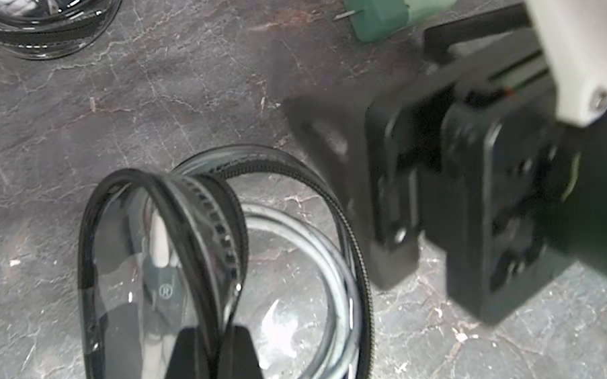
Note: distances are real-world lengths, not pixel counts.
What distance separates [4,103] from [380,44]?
0.186 m

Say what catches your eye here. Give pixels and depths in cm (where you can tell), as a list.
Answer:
- white cable (335, 288)
- open pouch (285, 339): 22.1 cm

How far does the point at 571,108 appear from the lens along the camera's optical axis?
133 mm

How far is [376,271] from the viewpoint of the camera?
167 millimetres

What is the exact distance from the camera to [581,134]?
13.9 cm

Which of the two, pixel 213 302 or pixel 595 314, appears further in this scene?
pixel 595 314

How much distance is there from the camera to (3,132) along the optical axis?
17.4 cm

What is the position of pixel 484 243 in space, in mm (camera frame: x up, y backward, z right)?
(-12, -139, 46)

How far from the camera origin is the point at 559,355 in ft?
0.896

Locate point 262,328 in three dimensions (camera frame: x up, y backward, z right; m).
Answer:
(-0.057, -0.217, -0.021)

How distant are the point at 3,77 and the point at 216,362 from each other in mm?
162

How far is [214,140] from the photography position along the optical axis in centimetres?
20.8

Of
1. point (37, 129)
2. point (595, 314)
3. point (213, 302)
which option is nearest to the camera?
point (213, 302)

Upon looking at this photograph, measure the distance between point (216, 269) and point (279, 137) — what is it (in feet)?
0.432

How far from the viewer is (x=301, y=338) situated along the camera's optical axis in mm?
224

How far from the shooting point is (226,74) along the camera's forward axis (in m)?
0.210

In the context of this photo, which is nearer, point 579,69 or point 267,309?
point 579,69

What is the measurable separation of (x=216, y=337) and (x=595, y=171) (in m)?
0.107
